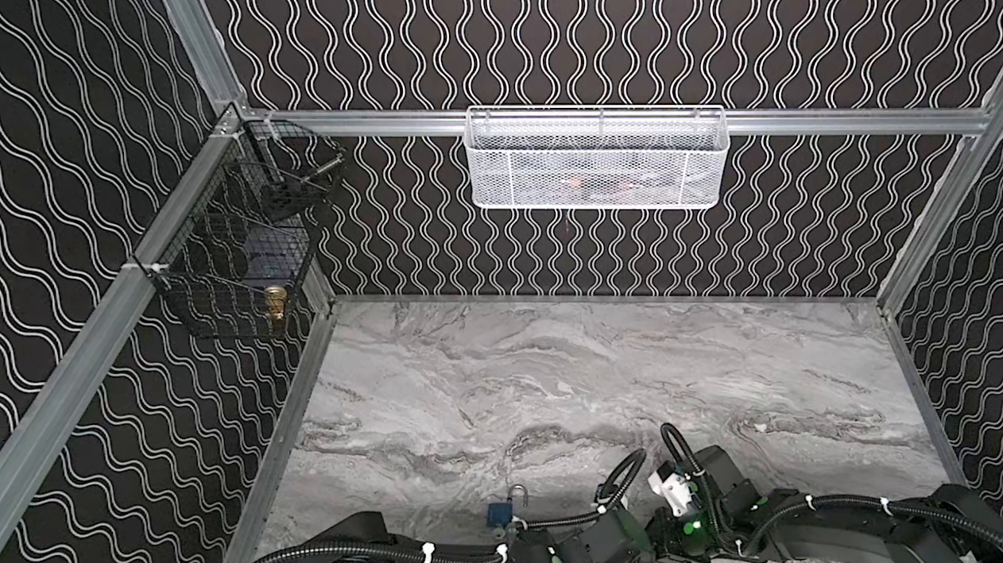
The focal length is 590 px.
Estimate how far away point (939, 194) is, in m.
1.050
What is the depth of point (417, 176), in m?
1.053
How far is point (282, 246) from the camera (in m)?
0.923
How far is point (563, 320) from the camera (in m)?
1.191
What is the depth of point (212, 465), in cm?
90.2
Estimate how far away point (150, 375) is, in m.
0.751
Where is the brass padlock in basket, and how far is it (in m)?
(276, 294), 0.826 m
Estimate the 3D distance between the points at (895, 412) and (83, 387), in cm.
116.9
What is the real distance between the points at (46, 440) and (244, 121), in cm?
56.7
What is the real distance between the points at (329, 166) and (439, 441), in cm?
47.6
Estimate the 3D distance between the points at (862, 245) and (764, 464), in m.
0.499
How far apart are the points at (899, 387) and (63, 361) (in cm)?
123.0
